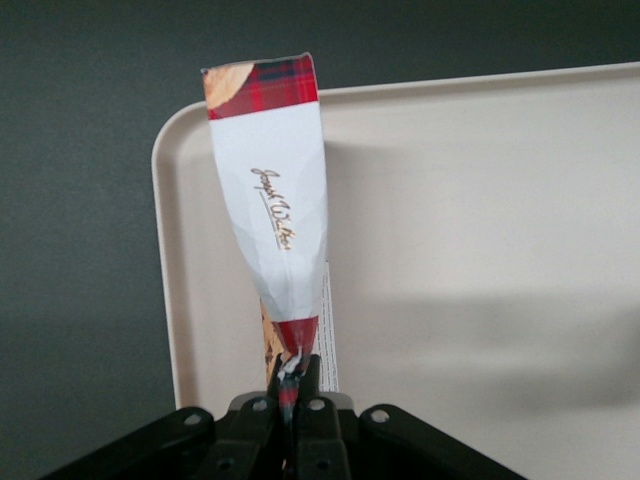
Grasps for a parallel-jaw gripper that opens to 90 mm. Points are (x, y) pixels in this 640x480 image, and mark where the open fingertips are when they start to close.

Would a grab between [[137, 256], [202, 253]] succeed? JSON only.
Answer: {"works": true}

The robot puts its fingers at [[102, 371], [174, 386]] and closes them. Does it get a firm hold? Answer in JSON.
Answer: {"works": false, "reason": "finger_hits_object"}

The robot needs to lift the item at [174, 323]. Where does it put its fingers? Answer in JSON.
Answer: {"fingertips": [[144, 234], [192, 237]]}

